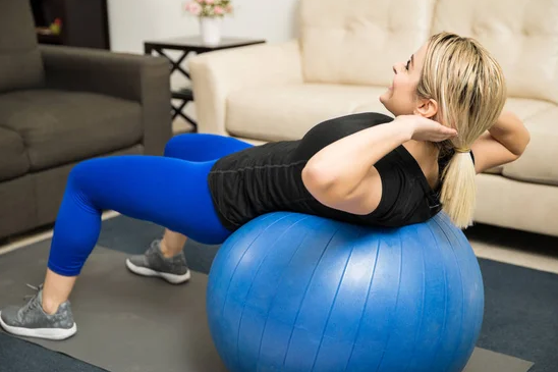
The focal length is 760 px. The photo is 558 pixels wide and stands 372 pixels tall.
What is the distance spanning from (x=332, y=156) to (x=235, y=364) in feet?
1.78

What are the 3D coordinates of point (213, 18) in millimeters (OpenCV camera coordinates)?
(-360, -916, 4160)

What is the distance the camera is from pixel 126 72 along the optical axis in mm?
3347

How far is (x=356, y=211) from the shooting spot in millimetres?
1520

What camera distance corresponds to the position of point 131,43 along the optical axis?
5.05 m

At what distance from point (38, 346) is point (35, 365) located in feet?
0.36

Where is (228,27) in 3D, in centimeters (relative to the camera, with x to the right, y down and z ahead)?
(-31, -96, 459)

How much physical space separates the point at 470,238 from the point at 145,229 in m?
1.29

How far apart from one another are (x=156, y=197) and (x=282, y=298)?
0.50 metres

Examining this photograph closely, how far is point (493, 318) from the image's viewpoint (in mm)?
2303

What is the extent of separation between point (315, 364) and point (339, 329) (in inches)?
3.6

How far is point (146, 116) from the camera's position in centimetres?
332

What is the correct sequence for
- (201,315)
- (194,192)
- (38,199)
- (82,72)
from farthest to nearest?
1. (82,72)
2. (38,199)
3. (201,315)
4. (194,192)

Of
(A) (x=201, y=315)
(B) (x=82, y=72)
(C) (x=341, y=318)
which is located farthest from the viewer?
(B) (x=82, y=72)

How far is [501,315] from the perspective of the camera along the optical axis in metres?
2.32

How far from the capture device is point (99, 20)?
4995mm

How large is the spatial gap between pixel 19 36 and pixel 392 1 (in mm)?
1731

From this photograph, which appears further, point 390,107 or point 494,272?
point 494,272

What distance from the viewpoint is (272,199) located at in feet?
5.77

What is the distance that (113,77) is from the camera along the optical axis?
3.40 m

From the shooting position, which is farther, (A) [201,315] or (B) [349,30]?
(B) [349,30]

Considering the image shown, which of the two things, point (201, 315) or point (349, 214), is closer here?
point (349, 214)

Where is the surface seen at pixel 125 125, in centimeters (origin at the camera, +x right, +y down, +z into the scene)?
(-65, -25, 321)
